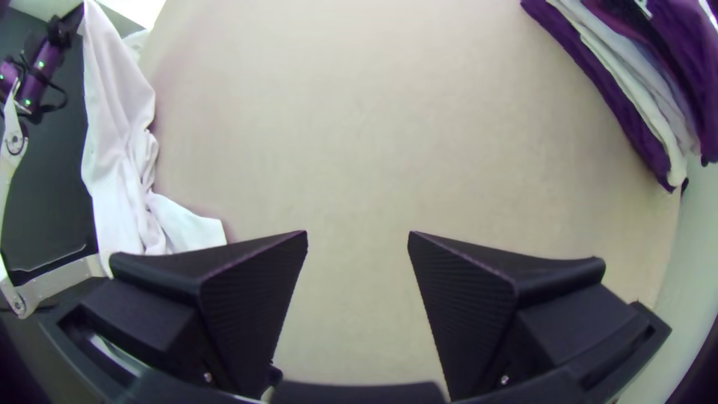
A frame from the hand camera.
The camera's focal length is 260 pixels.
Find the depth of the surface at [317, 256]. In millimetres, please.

284 millimetres

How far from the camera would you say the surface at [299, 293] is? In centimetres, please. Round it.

29 centimetres

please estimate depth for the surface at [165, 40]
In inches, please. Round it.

16 inches

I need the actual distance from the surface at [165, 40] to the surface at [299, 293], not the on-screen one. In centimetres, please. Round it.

61 centimetres

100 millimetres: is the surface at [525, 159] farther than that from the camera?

yes

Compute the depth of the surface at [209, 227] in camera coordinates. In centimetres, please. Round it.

31 centimetres

